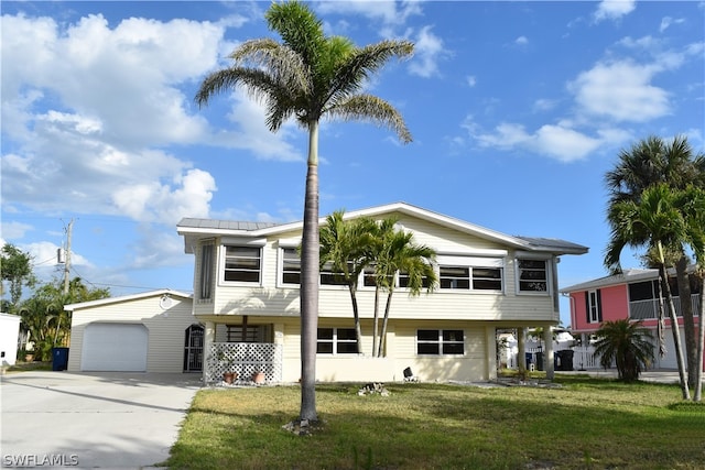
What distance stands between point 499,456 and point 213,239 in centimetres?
1370

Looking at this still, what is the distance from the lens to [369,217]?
69.0 feet

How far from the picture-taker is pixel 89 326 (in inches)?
1032

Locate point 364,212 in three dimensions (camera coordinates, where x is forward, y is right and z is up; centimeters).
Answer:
(2072, 40, 76)

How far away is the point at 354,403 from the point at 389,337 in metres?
8.15

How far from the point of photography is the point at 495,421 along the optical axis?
11.3 metres

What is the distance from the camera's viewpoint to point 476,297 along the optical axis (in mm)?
21500

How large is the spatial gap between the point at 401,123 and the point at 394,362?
37.4 feet

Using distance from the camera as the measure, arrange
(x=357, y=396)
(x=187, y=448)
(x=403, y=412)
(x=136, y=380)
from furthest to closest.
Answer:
(x=136, y=380) → (x=357, y=396) → (x=403, y=412) → (x=187, y=448)

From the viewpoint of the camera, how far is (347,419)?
11.1 meters

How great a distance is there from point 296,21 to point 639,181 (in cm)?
1464

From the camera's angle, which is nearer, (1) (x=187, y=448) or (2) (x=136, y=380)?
(1) (x=187, y=448)

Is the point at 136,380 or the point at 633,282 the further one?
the point at 633,282

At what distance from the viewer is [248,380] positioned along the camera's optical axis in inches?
762

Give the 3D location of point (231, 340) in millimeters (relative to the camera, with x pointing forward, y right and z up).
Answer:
(23328, -4706, -4126)

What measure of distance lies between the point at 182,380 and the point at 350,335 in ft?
20.3

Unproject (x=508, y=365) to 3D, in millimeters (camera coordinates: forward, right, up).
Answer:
(39719, 10353, -8707)

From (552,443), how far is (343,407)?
499cm

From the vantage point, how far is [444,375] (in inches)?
877

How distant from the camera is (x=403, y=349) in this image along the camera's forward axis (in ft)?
72.5

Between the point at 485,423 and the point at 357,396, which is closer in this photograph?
the point at 485,423

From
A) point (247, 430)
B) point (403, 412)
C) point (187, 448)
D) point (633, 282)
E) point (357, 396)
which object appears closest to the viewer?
point (187, 448)

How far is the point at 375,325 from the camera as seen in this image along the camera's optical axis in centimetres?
1862
